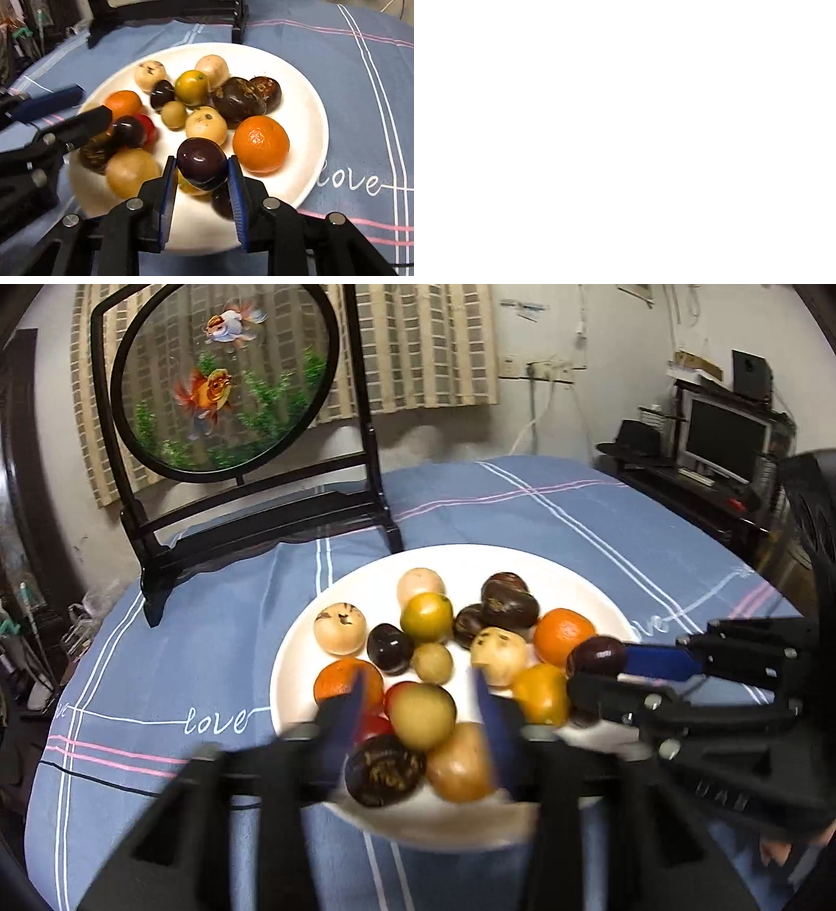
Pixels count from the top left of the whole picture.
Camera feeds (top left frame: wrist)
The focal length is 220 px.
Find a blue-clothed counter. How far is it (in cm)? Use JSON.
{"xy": [386, 95], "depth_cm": 20.2}
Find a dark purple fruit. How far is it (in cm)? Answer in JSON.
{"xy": [202, 164], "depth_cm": 11.0}
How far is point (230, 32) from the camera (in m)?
0.390
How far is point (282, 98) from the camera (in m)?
0.222
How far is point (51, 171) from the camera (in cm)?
7.8
